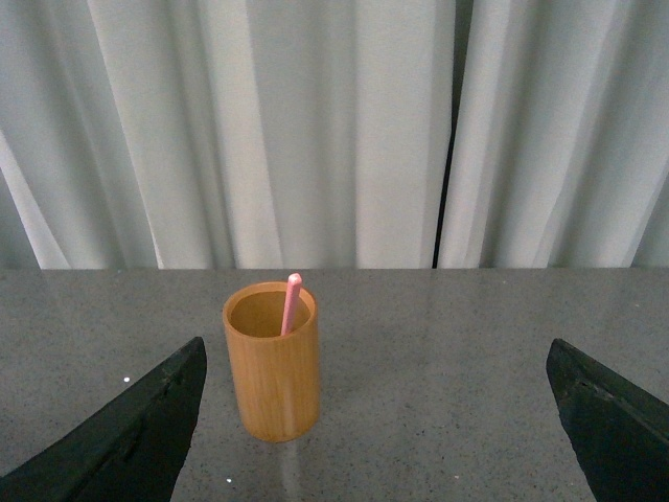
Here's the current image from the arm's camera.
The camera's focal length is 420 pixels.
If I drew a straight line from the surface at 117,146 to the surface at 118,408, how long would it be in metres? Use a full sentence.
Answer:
The distance of the surface at 117,146 from the surface at 118,408 is about 0.641 metres.
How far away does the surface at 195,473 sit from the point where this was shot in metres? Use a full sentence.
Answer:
The camera's distance to the surface at 195,473 comes out to 0.369 metres.
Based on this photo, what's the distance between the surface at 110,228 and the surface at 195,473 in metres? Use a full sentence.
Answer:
Going straight from the surface at 110,228 to the surface at 195,473 covers 0.474 metres.
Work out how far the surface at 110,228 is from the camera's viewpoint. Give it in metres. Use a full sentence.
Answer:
The camera's distance to the surface at 110,228 comes out to 0.691 metres.
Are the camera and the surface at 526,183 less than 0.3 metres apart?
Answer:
no
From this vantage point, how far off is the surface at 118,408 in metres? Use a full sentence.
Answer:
From the viewpoint of this photo, the surface at 118,408 is 0.074 metres away.
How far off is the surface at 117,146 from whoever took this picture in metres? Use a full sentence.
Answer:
The camera sees the surface at 117,146 at a depth of 0.616 metres.
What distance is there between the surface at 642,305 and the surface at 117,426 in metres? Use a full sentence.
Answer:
The Euclidean distance from the surface at 642,305 to the surface at 117,426 measures 0.684 metres.
